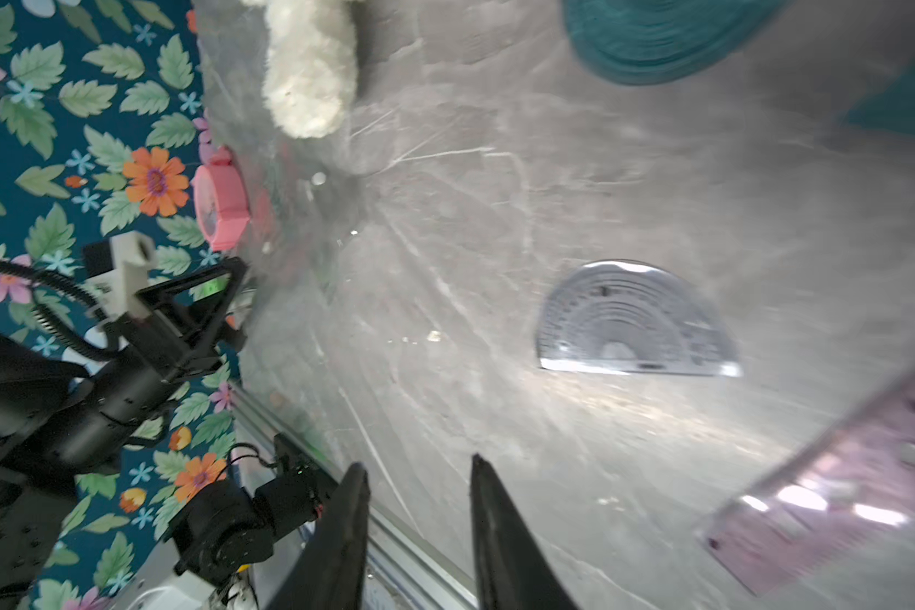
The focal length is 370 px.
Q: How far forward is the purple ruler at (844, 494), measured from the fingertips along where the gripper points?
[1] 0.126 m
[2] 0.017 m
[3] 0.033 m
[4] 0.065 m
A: 3
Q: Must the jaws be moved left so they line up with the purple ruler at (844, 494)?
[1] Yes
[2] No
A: 2
